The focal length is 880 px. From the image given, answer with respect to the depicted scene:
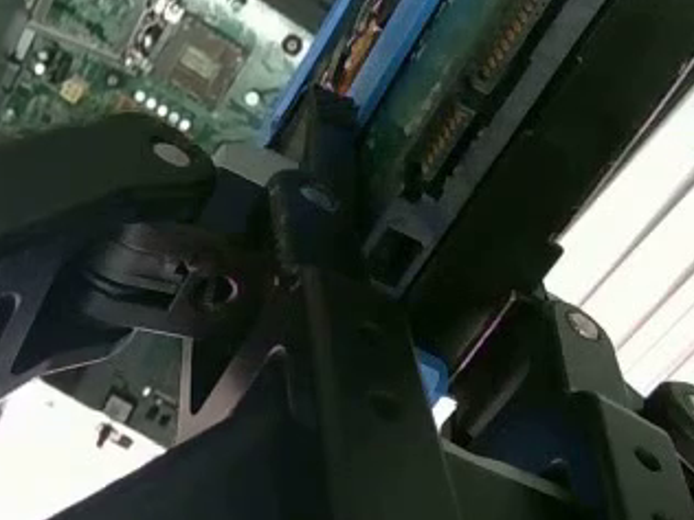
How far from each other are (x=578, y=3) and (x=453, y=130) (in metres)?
0.02

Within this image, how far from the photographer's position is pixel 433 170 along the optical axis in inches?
4.82

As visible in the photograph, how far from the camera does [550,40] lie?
0.11 m

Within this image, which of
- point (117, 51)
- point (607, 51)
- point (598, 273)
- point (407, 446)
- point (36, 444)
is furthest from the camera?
point (598, 273)

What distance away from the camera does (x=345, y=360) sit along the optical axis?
84mm

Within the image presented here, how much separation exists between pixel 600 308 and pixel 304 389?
503 mm

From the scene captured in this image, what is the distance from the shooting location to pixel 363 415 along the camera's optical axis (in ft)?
0.26

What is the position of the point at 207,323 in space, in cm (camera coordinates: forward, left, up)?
(10.9, 1.7, -0.8)

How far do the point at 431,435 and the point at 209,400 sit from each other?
0.116 ft

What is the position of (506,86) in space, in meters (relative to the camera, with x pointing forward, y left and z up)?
(0.115, -0.021, 0.023)

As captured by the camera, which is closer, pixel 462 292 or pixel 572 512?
pixel 572 512

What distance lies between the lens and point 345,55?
179 millimetres

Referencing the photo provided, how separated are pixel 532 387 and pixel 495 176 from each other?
0.03 meters

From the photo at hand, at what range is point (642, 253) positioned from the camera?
53.6cm

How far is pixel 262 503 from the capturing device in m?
0.07

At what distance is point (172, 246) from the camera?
10.9cm

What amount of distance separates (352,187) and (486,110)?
0.078ft

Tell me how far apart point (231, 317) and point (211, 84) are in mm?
397

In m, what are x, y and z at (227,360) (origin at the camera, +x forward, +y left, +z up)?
(0.108, 0.015, -0.012)

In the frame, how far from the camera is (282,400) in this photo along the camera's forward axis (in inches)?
3.38

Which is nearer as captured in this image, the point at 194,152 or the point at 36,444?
the point at 194,152

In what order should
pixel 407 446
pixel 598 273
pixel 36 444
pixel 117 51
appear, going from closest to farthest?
pixel 407 446 < pixel 36 444 < pixel 117 51 < pixel 598 273

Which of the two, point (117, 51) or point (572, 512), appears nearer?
point (572, 512)
